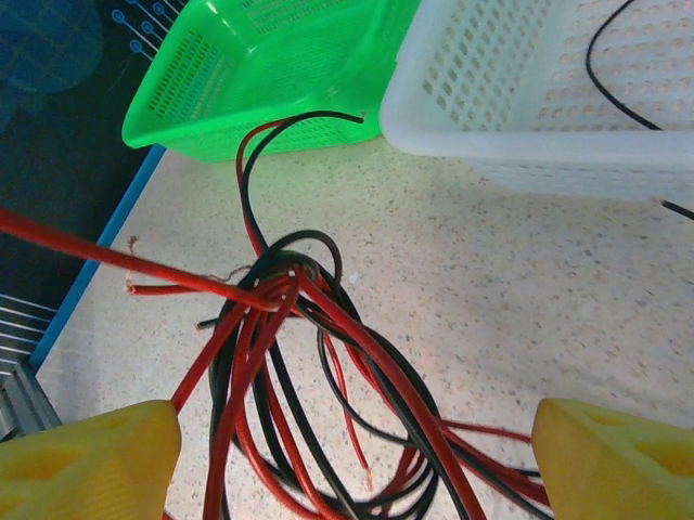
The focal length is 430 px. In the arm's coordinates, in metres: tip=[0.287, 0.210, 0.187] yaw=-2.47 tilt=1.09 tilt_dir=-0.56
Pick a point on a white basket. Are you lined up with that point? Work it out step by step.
White basket: at (490, 89)
Spot straight below the gripper: (534, 474)
Gap right in the image ≈ 0.032 m, ignoring height (the point only appears left of the landing spot because of the viewpoint)
Gap up in the image ≈ 0.228 m
Image right, in the arm's axes = (cos(yaw), sin(yaw)) = (cos(-2.47), sin(-2.47)) = (-0.783, -0.622)
Image up, in the arm's axes = (-sin(yaw), cos(yaw)) = (0.622, -0.783)
Move = gap right × image right + gap up × image up = 0.032 × (-0.783, -0.622) + 0.228 × (0.622, -0.783) = (0.117, -0.198) m
New position = tip + move = (0.287, 0.210) + (0.117, -0.198) = (0.404, 0.012) m
Distance to move = √(0.117² + (-0.198)²) = 0.230 m
Lined up (within 0.02 m)? 0.230 ≥ 0.02, so no
